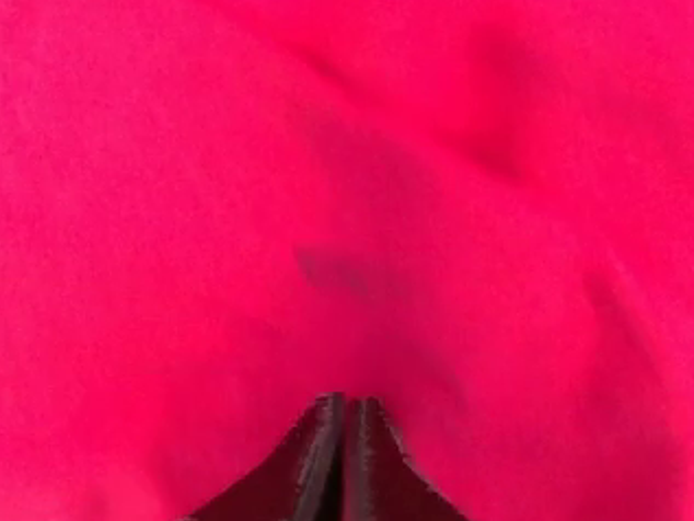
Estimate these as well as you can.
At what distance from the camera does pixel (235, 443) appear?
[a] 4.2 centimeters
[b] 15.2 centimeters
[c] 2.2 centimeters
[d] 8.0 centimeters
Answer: [b] 15.2 centimeters
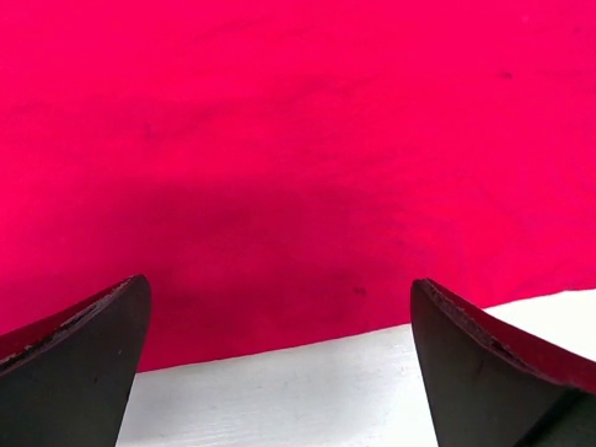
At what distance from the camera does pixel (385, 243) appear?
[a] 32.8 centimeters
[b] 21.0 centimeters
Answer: [b] 21.0 centimeters
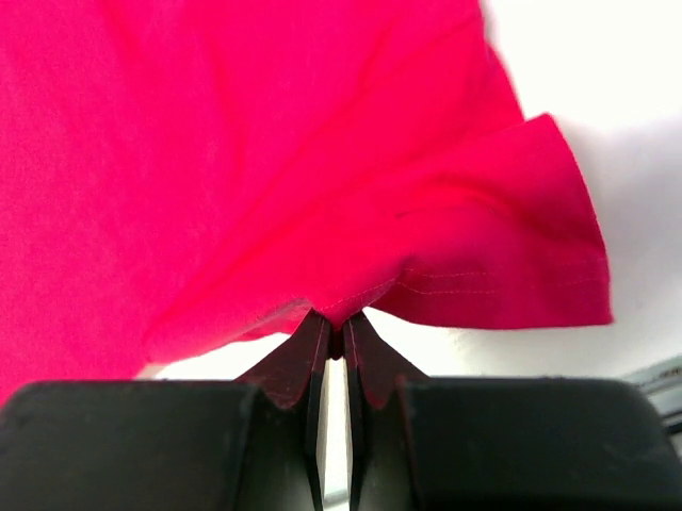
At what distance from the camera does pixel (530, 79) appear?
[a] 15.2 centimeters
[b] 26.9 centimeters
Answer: [a] 15.2 centimeters
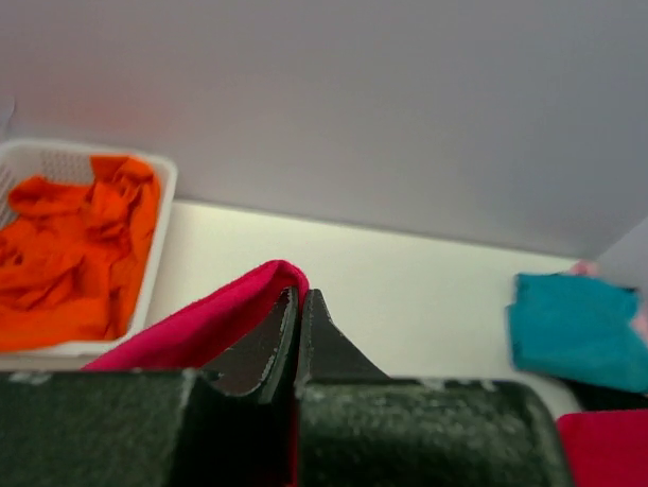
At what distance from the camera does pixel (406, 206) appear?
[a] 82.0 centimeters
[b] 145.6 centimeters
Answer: [a] 82.0 centimeters
